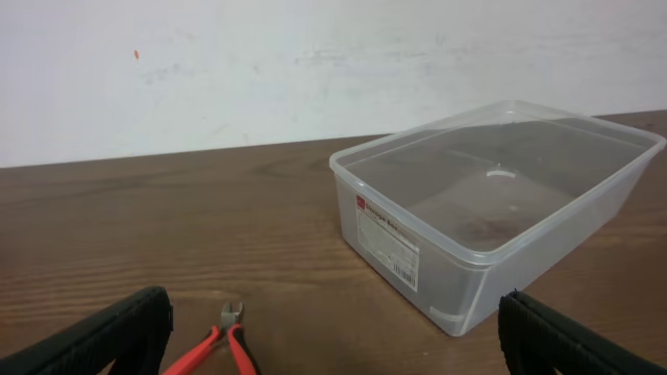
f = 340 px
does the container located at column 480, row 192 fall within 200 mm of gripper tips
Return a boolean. False
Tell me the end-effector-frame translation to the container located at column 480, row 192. Right: 194 mm, down: 131 mm, forward: 333 mm
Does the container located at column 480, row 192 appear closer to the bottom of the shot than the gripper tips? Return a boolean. False
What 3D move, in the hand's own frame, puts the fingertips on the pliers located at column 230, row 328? Left: 84 mm, down: 150 mm, forward: 124 mm
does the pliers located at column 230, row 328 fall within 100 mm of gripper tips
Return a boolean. False
